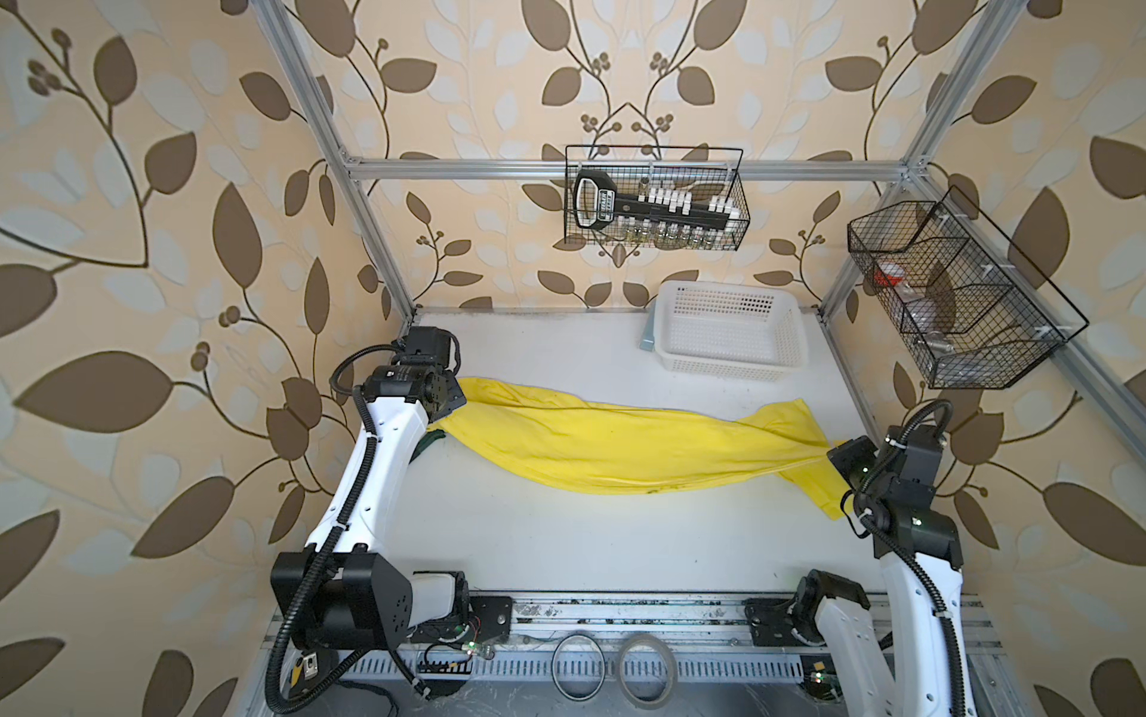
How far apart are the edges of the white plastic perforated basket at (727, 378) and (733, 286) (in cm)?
26.9
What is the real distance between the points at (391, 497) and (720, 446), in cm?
67.5
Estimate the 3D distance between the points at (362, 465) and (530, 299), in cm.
84.3
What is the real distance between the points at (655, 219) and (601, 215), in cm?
10.8
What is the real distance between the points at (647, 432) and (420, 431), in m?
0.541
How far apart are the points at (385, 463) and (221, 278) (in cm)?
44.9
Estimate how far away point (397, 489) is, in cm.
48.3
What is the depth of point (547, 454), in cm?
89.0
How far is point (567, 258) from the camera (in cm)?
113.3
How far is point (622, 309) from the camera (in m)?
1.266
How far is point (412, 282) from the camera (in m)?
1.201
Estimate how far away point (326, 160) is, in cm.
90.4
